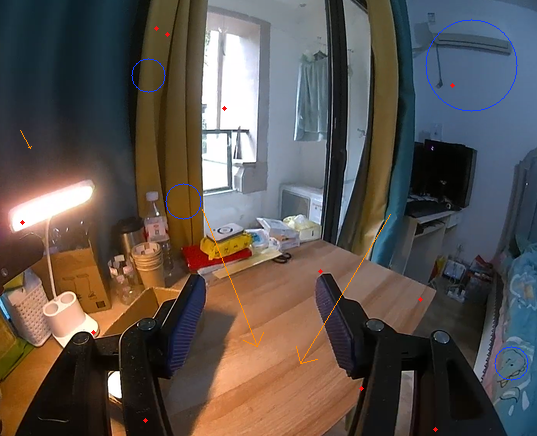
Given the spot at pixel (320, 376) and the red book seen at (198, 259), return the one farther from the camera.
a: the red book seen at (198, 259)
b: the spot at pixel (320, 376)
a
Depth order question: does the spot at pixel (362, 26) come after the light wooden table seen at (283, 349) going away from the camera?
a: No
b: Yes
b
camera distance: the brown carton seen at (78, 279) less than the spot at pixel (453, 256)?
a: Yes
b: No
a
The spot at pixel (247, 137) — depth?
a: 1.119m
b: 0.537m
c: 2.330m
c
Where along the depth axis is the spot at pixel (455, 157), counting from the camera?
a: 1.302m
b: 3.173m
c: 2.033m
a
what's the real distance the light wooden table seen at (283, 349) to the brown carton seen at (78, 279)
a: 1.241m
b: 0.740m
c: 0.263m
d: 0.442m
d
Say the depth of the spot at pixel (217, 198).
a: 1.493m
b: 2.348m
b
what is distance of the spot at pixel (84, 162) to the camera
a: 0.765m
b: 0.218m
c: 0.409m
c
